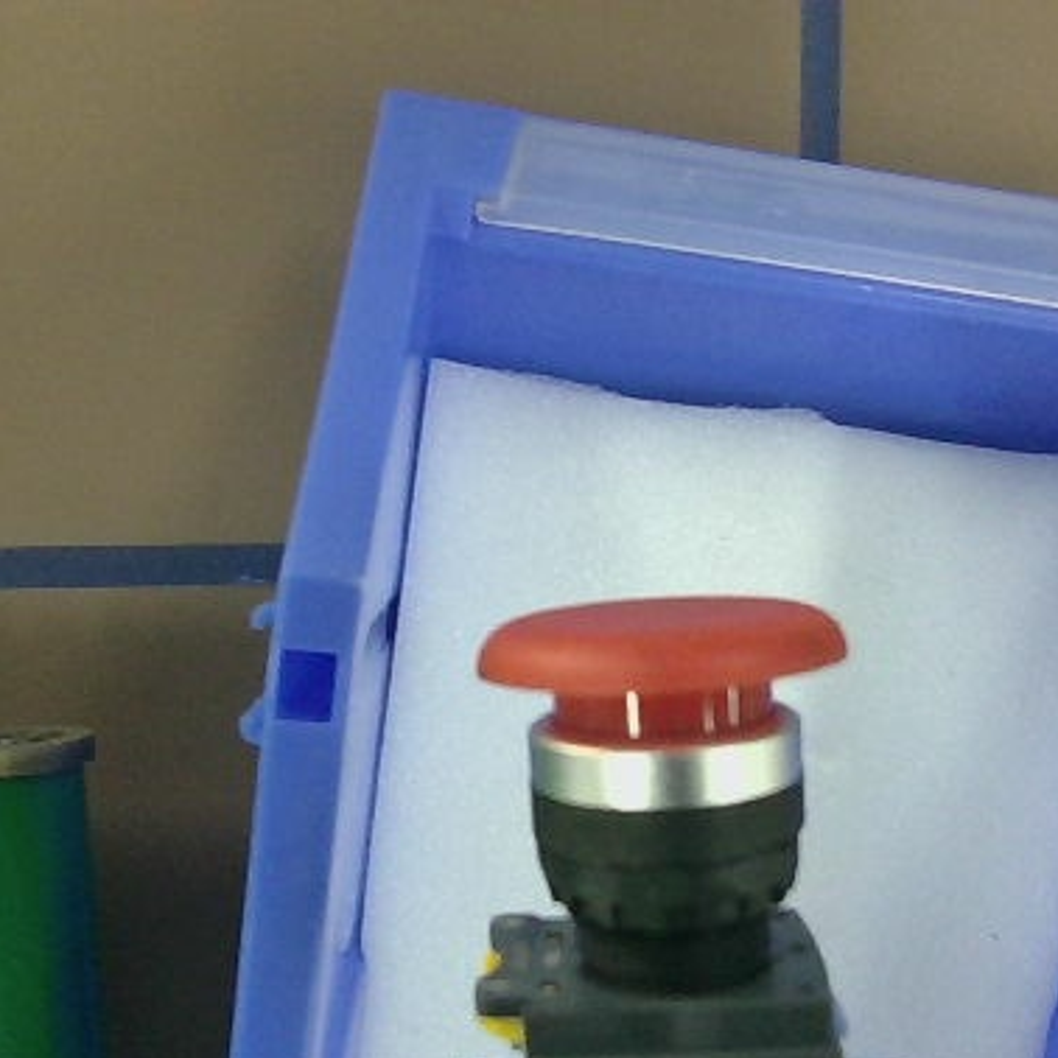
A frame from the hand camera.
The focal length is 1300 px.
Operator: So how far away from us is the red button @ [653, 670] in this picture in centimetres? Number only.
Robot: 13.0
Operator: In the real world, how long is the red button @ [653, 670] in centimetres? Number only.
Robot: 3.4
